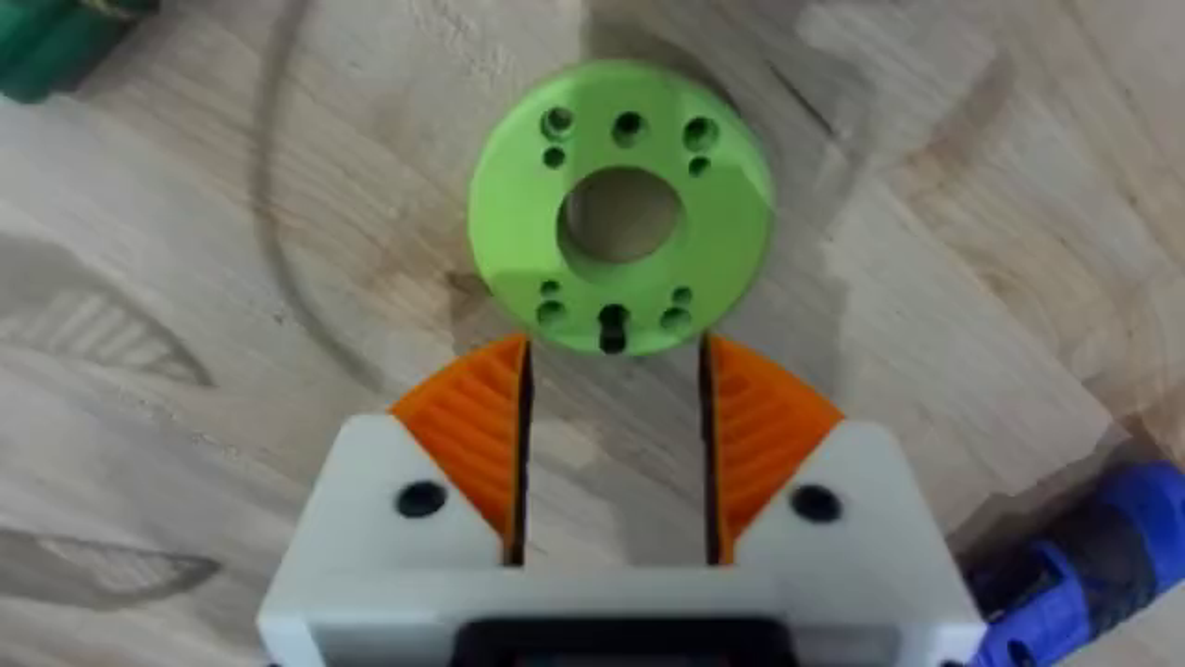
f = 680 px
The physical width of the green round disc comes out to 3.4 inches.
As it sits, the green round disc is 0.8 inches tall.
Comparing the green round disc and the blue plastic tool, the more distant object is the blue plastic tool.
